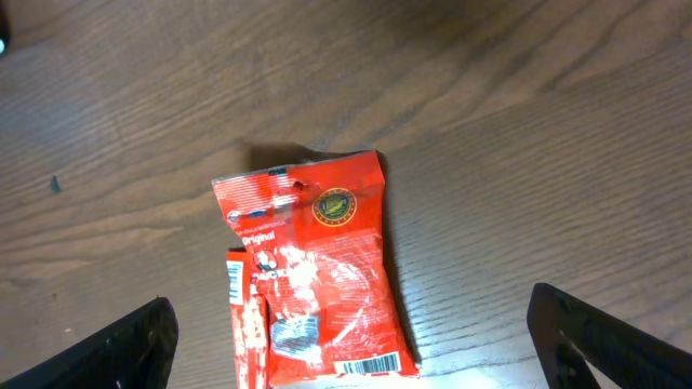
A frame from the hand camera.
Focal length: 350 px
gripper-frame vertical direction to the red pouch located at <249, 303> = down
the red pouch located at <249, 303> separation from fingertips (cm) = 20
